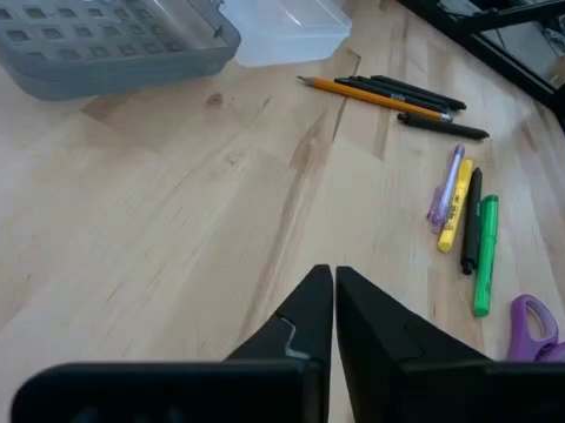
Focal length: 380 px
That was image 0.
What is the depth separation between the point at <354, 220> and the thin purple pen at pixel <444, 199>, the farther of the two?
53 millimetres
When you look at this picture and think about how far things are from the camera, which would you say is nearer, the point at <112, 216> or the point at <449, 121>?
the point at <112, 216>
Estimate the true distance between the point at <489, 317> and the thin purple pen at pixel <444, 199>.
94 millimetres
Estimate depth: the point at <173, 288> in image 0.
163 millimetres
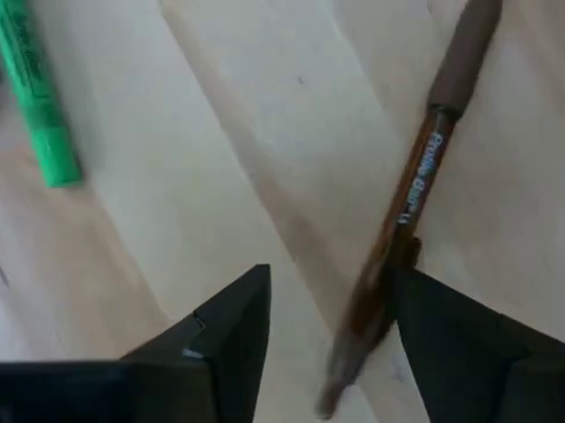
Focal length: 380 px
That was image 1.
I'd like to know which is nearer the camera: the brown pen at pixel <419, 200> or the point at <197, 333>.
the point at <197, 333>
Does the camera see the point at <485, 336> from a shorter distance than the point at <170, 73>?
yes
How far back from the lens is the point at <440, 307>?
76 millimetres
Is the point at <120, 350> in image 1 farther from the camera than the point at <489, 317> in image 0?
no
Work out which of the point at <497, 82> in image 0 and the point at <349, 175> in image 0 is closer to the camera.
the point at <349, 175> in image 0
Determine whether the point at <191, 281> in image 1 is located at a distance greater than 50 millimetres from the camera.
yes
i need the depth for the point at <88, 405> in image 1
37 millimetres
